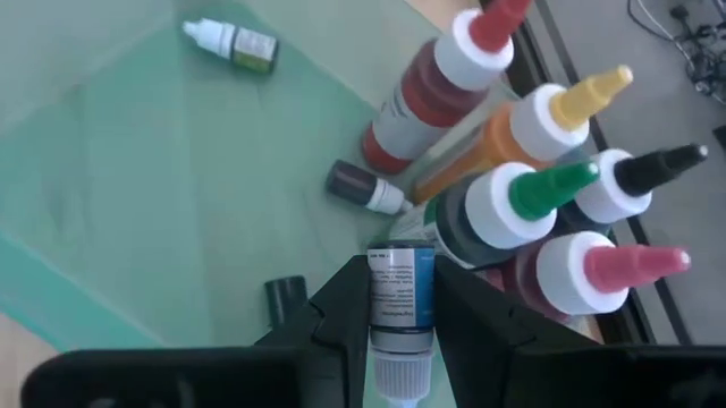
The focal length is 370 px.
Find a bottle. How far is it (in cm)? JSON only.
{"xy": [459, 61], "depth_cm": 13.6}
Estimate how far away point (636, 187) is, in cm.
13.4
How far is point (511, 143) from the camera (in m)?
0.15
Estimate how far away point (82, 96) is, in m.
0.17
